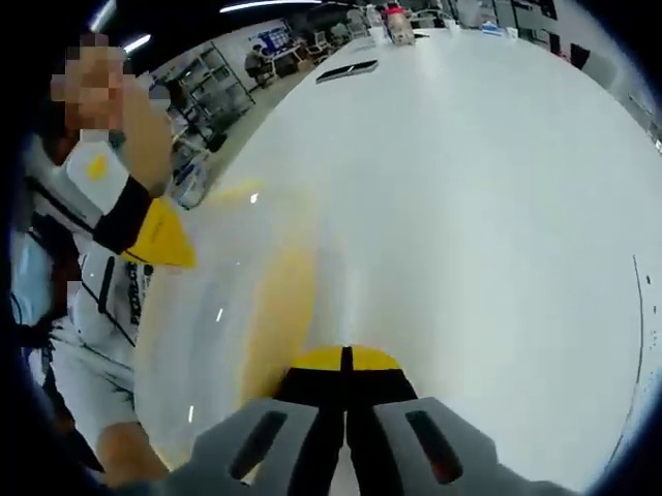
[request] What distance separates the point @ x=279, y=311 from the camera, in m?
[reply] 0.162 metres.
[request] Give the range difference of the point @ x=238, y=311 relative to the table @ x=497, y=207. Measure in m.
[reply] 0.037 metres.
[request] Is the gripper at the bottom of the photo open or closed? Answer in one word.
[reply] Closed
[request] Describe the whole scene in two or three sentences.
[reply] A wide fisheye view looks along a long white tabletop, with the gripper's jaws at the bottom and a clear plastic container with yellowish edges beside them. On the left, a person sits or stands by the table near another grey, black and yellow device. Shelves, desks and more items are visible in the background of the room.
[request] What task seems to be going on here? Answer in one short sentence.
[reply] Someone seems to be handling a clear plastic container at the table with grippers.
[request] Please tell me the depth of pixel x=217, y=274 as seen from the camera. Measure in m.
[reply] 0.209 metres.
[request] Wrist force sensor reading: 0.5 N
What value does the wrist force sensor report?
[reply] 0.5 N
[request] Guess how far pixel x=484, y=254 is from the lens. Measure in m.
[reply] 0.128 metres.
